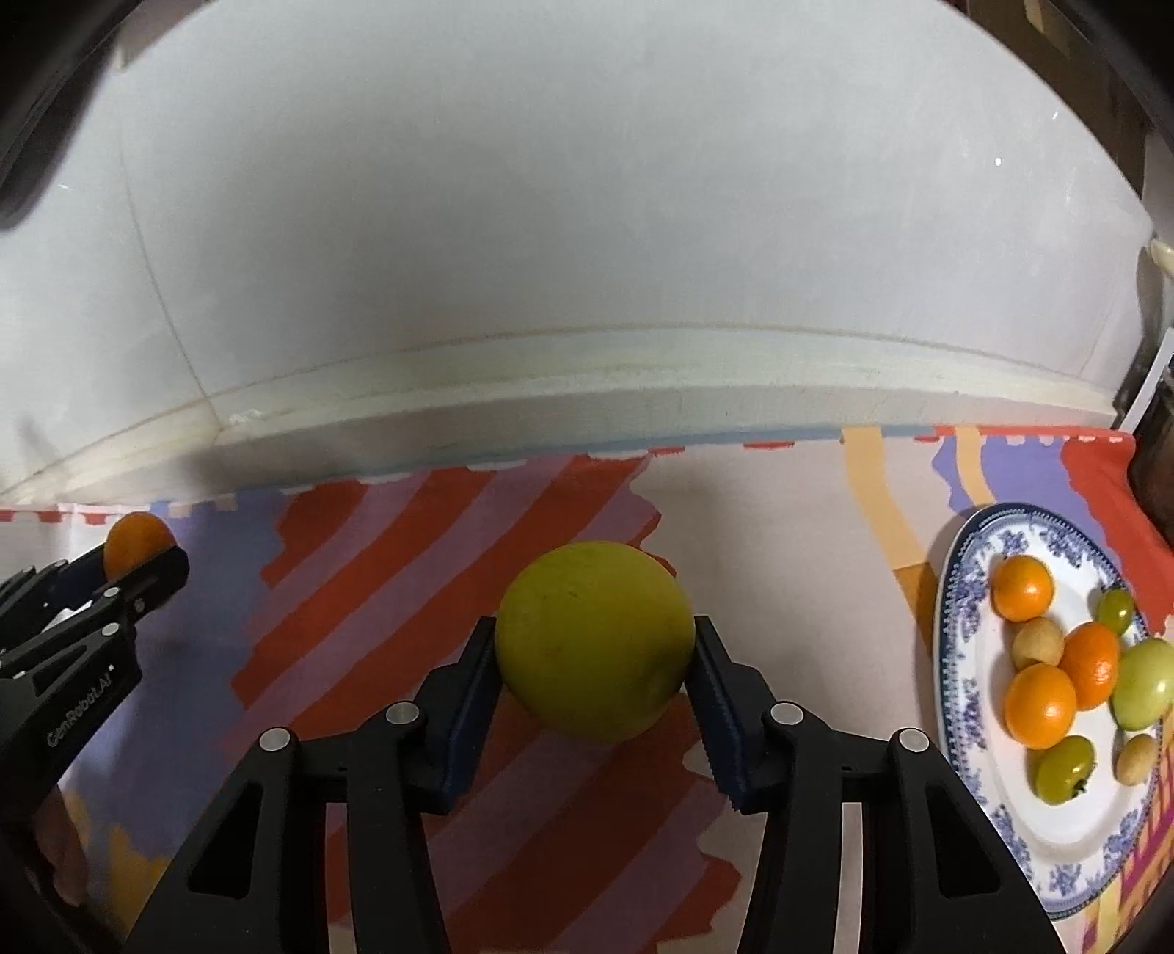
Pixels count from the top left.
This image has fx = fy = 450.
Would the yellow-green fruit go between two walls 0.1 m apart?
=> Yep.
